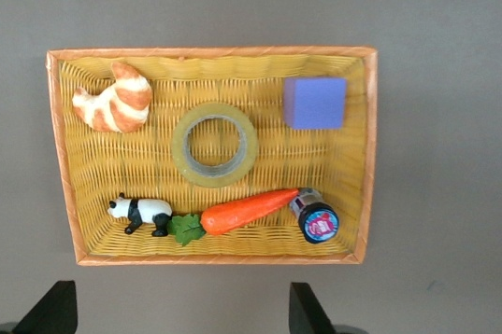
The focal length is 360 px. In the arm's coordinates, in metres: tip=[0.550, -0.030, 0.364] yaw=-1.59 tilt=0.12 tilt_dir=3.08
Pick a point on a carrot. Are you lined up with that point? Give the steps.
Carrot: at (222, 218)
Where the gripper would land: (200, 158)
Error right in the picture ~ 0.031 m
Error up in the picture ~ -0.080 m
Picture right, in the arm's axes = (cos(yaw), sin(yaw)) = (cos(-1.59), sin(-1.59)) = (-0.019, -1.000)
Picture up, in the arm's axes = (-sin(yaw), cos(yaw)) = (1.000, -0.019)
Move = error right * picture right + error up * picture up = 0.031 * (-0.019, -1.000) + (-0.080) * (1.000, -0.019) = (-0.081, -0.029) m
Goal = tip + move = (0.550, -0.030) + (-0.081, -0.029) = (0.469, -0.059) m
Distance to move = sqrt((-0.081)**2 + (-0.029)**2) = 0.086 m
Lined up (within 0.02 m)? 0.086 >= 0.02, so no
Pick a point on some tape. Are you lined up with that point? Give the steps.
Tape: at (222, 174)
Where the gripper would land: (200, 158)
Error right in the picture ~ 0.030 m
Error up in the picture ~ -0.013 m
Picture right, in the arm's axes = (cos(yaw), sin(yaw)) = (cos(-1.59), sin(-1.59)) = (-0.019, -1.000)
Picture up, in the arm's axes = (-sin(yaw), cos(yaw)) = (1.000, -0.019)
Move = error right * picture right + error up * picture up = 0.030 * (-0.019, -1.000) + (-0.013) * (1.000, -0.019) = (-0.014, -0.030) m
Goal = tip + move = (0.550, -0.030) + (-0.014, -0.030) = (0.536, -0.060) m
Distance to move = sqrt((-0.014)**2 + (-0.030)**2) = 0.033 m
Lined up (within 0.02 m)? 0.033 >= 0.02, so no
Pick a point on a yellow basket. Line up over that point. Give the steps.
Yellow basket: at (104, 165)
Where the gripper would land: (200, 158)
Error right in the picture ~ -0.138 m
Error up in the picture ~ -0.009 m
Picture right, in the arm's axes = (cos(yaw), sin(yaw)) = (cos(-1.59), sin(-1.59)) = (-0.019, -1.000)
Picture up, in the arm's axes = (-sin(yaw), cos(yaw)) = (1.000, -0.019)
Move = error right * picture right + error up * picture up = -0.138 * (-0.019, -1.000) + (-0.009) * (1.000, -0.019) = (-0.006, 0.138) m
Goal = tip + move = (0.550, -0.030) + (-0.006, 0.138) = (0.544, 0.108) m
Distance to move = sqrt((-0.006)**2 + 0.138**2) = 0.138 m
Lined up to begin with (within 0.02 m)? 0.138 >= 0.02, so no
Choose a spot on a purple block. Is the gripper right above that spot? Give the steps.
Purple block: at (313, 100)
Where the gripper would land: (200, 158)
Error right in the picture ~ 0.139 m
Error up in the picture ~ 0.082 m
Picture right, in the arm's axes = (cos(yaw), sin(yaw)) = (cos(-1.59), sin(-1.59)) = (-0.019, -1.000)
Picture up, in the arm's axes = (-sin(yaw), cos(yaw)) = (1.000, -0.019)
Move = error right * picture right + error up * picture up = 0.139 * (-0.019, -1.000) + 0.082 * (1.000, -0.019) = (0.079, -0.141) m
Goal = tip + move = (0.550, -0.030) + (0.079, -0.141) = (0.629, -0.171) m
Distance to move = sqrt(0.079**2 + (-0.141)**2) = 0.162 m
Lined up (within 0.02 m)? 0.162 >= 0.02, so no
